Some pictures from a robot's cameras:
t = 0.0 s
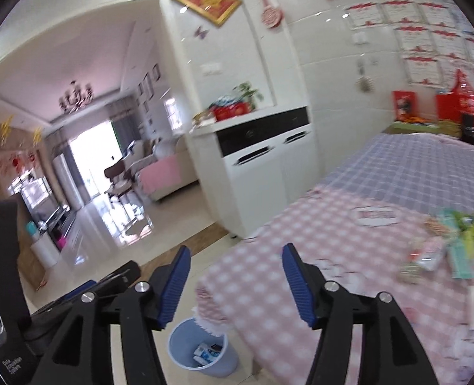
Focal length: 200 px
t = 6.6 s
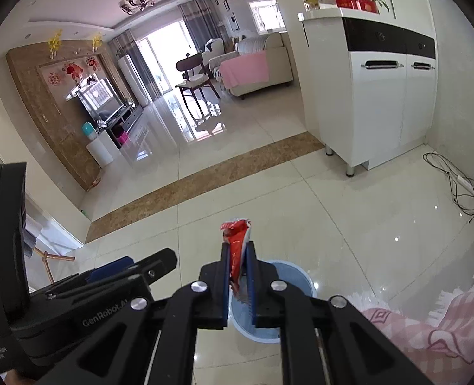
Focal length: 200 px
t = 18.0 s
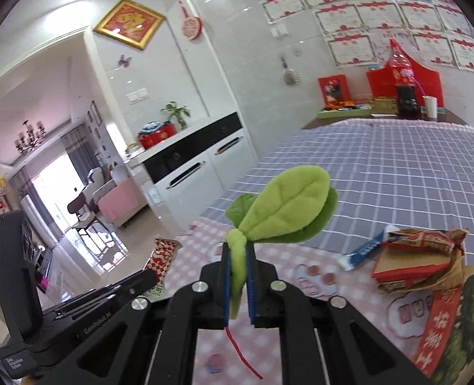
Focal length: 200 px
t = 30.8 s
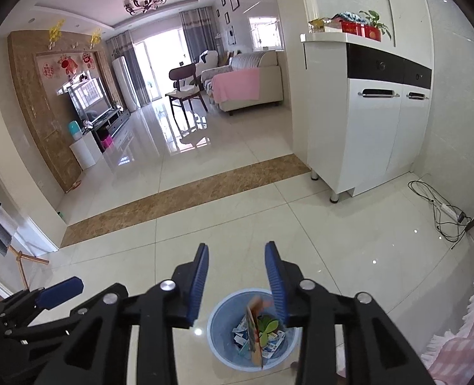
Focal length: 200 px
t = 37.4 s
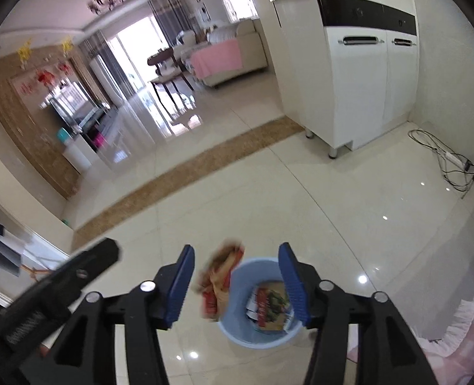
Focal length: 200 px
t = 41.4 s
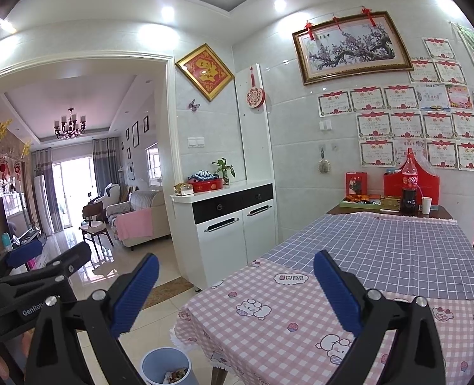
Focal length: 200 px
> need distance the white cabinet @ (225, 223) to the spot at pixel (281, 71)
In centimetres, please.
About 146 cm
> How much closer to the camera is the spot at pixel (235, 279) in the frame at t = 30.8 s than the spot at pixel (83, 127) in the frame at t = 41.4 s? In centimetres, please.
203 cm
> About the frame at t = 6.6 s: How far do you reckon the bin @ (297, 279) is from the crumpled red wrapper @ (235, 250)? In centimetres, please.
About 51 cm
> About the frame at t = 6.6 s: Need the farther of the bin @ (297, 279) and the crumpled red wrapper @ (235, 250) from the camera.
The bin
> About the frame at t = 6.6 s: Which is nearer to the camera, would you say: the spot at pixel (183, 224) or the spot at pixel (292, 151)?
The spot at pixel (183, 224)
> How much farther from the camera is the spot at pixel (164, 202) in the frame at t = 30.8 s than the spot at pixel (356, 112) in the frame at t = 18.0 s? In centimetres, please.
52 cm
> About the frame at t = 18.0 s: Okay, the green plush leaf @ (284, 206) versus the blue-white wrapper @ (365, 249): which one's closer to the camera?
The green plush leaf
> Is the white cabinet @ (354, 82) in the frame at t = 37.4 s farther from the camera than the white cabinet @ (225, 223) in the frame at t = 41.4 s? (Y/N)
N
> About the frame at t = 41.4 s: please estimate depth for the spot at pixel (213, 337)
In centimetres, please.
About 32 cm
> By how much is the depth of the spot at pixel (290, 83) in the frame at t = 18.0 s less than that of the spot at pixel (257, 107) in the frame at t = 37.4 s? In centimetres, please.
44 cm
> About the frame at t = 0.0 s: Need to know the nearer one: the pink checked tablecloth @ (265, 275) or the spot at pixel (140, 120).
The pink checked tablecloth @ (265, 275)
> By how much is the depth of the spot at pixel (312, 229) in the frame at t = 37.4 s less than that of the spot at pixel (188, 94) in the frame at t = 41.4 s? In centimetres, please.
80 cm
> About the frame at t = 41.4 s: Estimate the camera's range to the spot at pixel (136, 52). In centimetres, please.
About 116 cm
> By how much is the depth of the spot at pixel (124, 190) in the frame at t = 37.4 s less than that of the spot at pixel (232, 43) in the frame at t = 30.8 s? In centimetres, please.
189 cm
